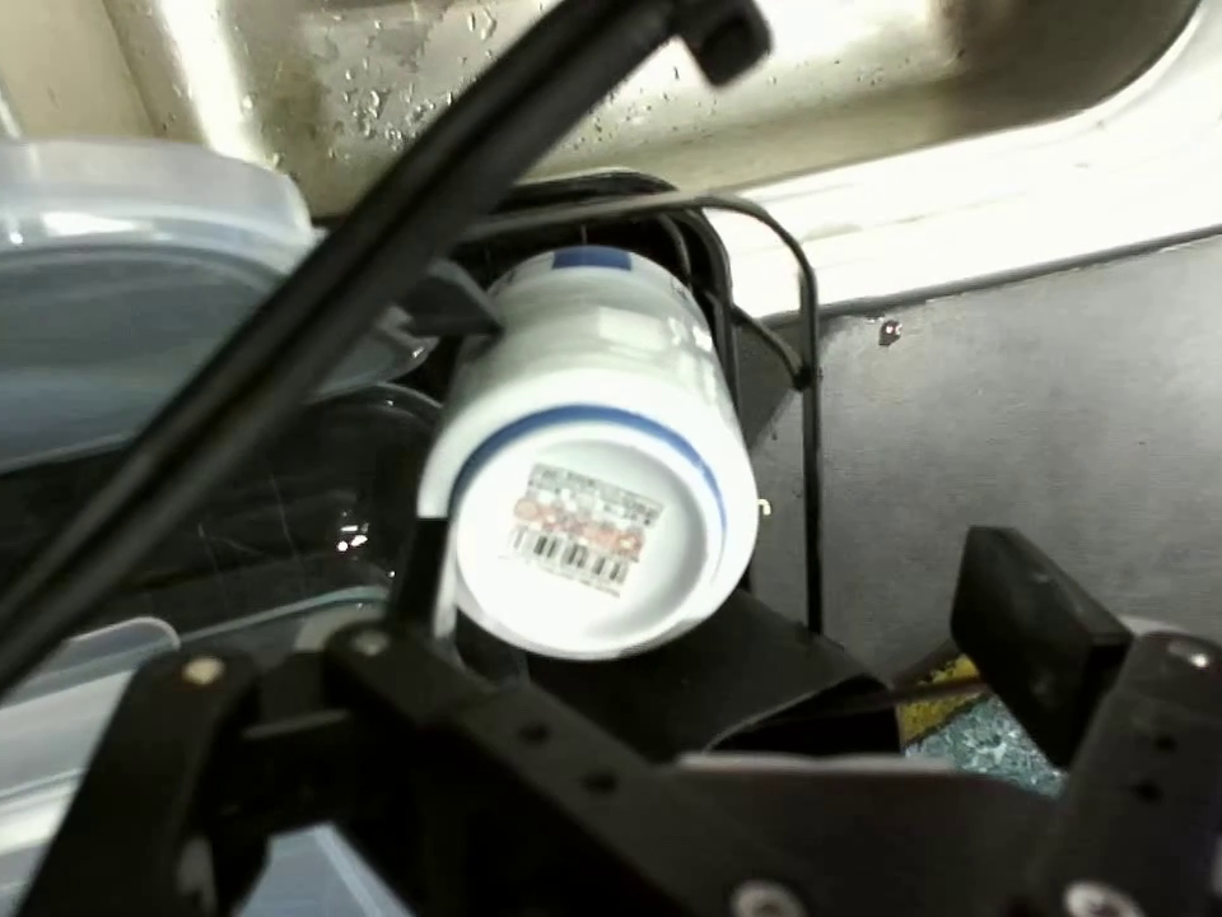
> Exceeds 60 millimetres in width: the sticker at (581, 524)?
Nope
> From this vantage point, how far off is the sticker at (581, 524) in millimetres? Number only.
189
